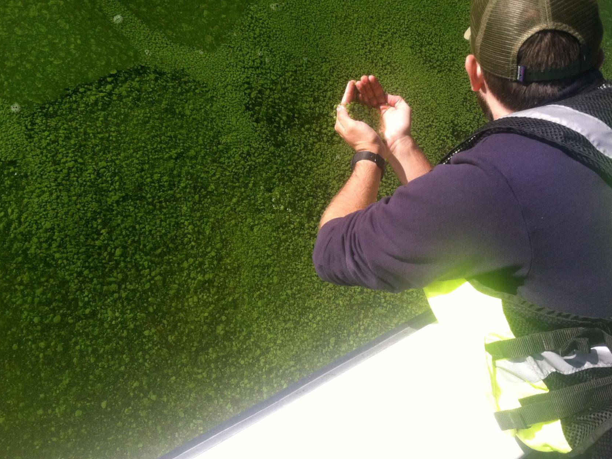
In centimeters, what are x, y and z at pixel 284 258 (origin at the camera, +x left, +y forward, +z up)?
(6, 125, -9)

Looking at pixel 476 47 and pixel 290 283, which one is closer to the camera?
pixel 476 47

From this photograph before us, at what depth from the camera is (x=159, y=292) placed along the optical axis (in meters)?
1.15

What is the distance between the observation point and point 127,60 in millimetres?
1267

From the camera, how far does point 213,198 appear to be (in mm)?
1241

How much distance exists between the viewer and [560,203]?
1.78ft

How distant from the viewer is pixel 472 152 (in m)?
0.59

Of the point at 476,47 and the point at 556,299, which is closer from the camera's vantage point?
the point at 556,299

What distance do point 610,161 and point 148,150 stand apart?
109 centimetres

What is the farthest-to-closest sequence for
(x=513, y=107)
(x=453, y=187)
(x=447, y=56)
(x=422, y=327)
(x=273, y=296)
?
1. (x=447, y=56)
2. (x=273, y=296)
3. (x=422, y=327)
4. (x=513, y=107)
5. (x=453, y=187)

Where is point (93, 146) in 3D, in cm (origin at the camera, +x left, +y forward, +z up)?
(60, 119, 23)

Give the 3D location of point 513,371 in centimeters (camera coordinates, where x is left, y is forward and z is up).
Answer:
(-32, 67, -22)

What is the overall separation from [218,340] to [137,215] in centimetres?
41

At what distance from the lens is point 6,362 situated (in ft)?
3.41

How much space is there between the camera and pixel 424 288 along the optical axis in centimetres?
70

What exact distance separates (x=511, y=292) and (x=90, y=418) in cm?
101

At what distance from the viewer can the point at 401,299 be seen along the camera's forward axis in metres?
1.31

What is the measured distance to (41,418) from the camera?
1.02m

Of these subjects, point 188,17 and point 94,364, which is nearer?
point 94,364

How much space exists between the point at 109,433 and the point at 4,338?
36cm

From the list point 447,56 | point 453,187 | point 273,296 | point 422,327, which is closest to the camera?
point 453,187

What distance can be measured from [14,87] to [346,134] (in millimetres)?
927

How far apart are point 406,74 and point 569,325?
115cm
